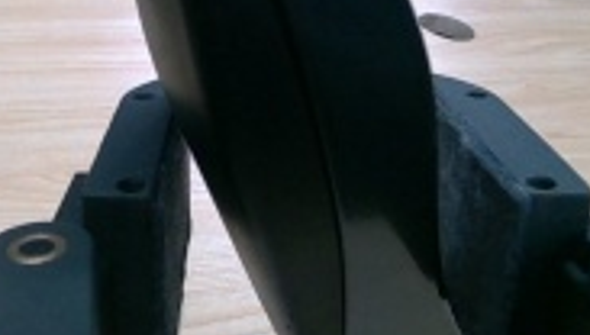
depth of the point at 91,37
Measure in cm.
46.1 cm.
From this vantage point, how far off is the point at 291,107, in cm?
7.1 cm.
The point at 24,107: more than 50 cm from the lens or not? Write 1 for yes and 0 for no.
0
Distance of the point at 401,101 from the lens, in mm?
74 mm.
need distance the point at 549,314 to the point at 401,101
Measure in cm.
3.0 cm.
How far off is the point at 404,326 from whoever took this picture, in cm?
8.6 cm.
